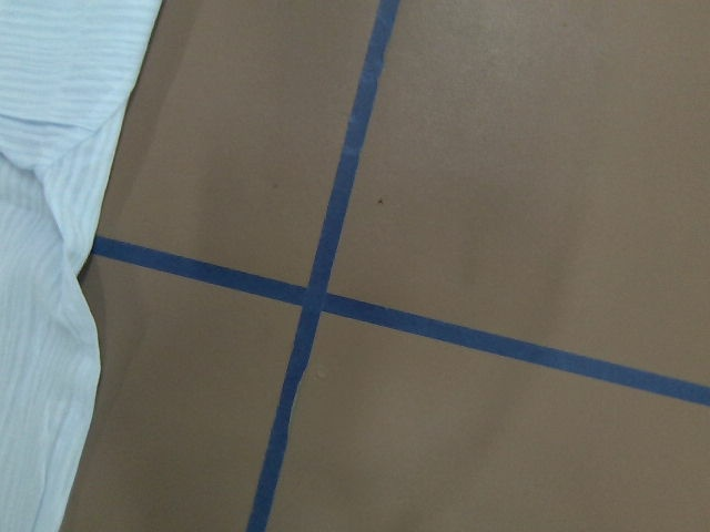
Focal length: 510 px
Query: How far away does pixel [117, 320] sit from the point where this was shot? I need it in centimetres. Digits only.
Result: 26.3
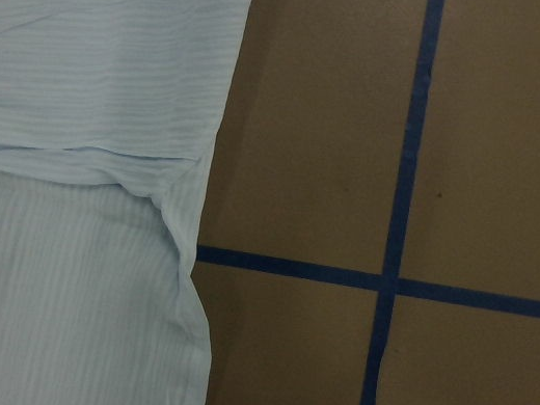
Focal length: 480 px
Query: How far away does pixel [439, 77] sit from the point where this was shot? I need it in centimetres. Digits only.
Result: 28.5
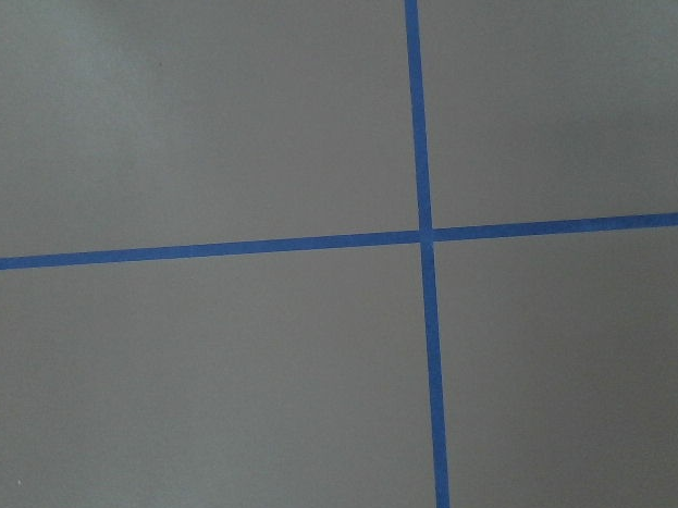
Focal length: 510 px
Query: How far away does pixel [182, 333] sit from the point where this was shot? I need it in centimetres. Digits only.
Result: 40.4
